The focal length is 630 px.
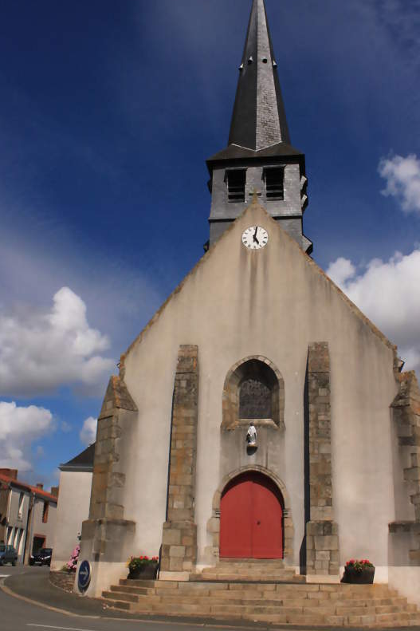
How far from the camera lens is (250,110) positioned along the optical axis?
24657 mm

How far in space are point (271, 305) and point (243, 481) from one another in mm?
4463

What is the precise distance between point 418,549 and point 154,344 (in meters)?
7.94

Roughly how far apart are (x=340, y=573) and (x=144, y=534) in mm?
4617

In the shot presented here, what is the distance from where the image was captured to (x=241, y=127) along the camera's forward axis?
24.3 metres

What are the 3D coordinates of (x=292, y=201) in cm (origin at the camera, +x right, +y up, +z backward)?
(282, 387, -2117)

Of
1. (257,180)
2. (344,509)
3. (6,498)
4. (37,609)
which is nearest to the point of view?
(37,609)

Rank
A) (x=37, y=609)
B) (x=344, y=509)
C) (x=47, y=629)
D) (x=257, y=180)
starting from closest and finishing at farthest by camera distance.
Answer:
(x=47, y=629)
(x=37, y=609)
(x=344, y=509)
(x=257, y=180)

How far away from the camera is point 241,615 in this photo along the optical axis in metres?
11.6

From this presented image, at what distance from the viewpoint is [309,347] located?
51.3 ft

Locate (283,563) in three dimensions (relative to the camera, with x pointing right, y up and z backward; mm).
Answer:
(1668, -5619, -14368)

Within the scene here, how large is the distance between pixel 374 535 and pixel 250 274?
7076mm

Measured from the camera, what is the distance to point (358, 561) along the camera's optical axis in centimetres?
1359

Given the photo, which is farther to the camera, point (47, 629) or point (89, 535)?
point (89, 535)

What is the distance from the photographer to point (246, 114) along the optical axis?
970 inches

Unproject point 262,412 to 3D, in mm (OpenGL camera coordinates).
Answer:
(1326, -2440, -15835)

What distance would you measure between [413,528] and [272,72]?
63.4ft

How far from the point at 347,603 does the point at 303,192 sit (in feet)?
52.1

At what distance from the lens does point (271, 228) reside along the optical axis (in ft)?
55.7

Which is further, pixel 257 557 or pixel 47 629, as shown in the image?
pixel 257 557

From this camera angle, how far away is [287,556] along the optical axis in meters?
14.4

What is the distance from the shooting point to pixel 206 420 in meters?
15.6

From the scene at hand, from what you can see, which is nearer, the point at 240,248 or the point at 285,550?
the point at 285,550
